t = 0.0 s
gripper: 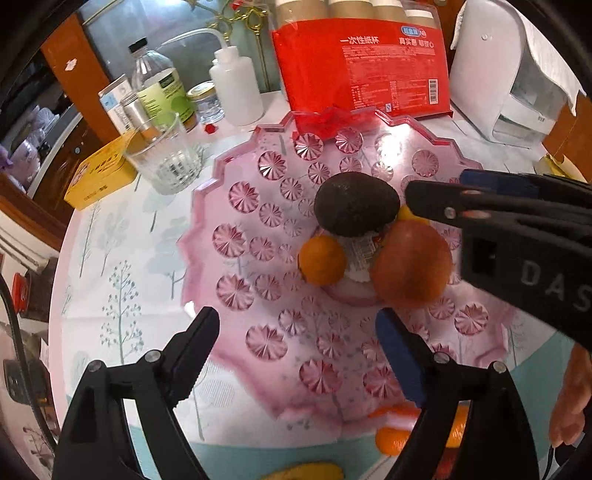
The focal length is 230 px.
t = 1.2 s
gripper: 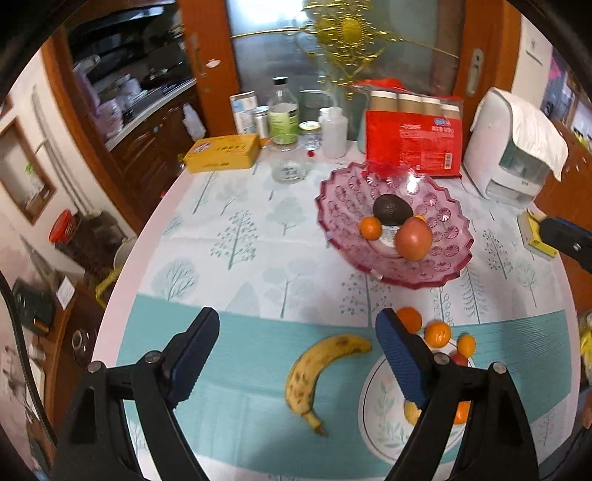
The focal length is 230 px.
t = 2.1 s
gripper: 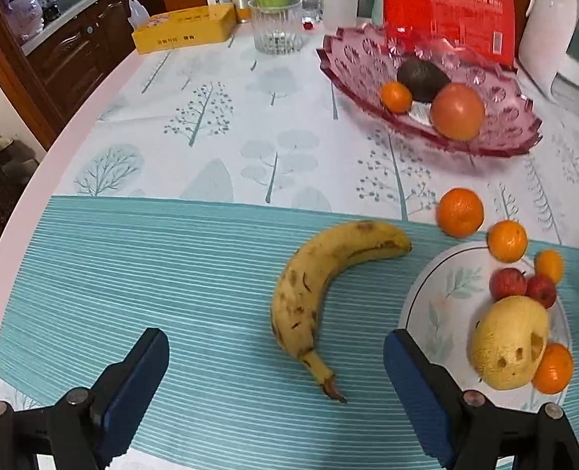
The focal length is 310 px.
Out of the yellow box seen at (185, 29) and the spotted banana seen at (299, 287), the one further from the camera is the yellow box.
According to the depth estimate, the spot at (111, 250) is 266 mm from the camera.
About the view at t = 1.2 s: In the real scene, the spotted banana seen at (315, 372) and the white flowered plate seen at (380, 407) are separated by 109 mm, point to point.
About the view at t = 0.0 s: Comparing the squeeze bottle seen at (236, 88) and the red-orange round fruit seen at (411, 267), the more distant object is the squeeze bottle.
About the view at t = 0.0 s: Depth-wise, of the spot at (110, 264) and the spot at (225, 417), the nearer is the spot at (225, 417).
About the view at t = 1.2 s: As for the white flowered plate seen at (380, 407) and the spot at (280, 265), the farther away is the spot at (280, 265).
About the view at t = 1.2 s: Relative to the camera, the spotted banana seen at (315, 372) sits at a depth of 249 mm.
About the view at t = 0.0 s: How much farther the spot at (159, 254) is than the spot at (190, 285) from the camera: 93 mm.
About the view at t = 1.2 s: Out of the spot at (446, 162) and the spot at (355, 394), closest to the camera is the spot at (355, 394).
